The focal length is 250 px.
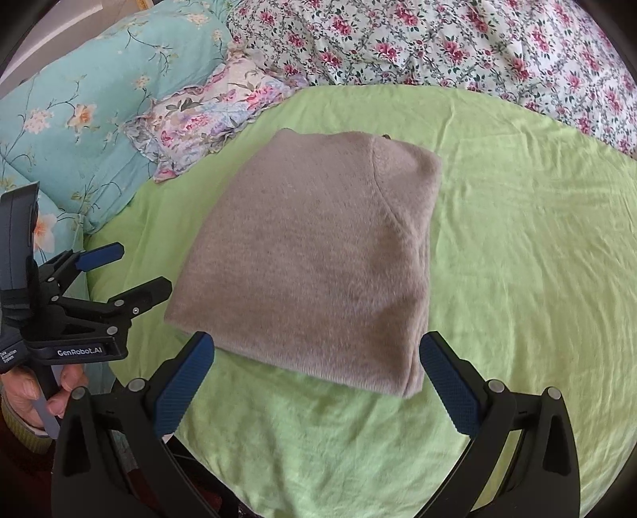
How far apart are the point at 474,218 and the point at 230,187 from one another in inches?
10.51

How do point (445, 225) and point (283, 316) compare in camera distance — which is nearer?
point (283, 316)

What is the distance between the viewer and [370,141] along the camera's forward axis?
0.25 meters

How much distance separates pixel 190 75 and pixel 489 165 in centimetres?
71.1

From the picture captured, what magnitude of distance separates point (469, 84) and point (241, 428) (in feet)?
2.16

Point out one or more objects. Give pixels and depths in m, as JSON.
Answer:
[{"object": "green sheet", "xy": [518, 246], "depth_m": 0.191}]

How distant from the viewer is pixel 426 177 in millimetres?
212

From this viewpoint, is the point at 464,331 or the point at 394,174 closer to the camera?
the point at 464,331

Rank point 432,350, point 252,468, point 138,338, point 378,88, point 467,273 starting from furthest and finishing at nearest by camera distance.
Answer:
point 378,88
point 138,338
point 467,273
point 252,468
point 432,350

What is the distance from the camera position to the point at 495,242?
201mm

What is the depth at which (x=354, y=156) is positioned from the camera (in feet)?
0.78

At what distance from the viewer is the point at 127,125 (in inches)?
15.13

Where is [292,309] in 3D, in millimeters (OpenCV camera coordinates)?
(-18, 32, 173)

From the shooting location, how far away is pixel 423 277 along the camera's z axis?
157 mm

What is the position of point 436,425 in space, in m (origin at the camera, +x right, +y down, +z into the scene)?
(0.085, 0.113, 0.131)

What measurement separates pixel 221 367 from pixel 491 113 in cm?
55.4

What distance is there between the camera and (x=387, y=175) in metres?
0.22

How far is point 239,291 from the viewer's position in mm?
192
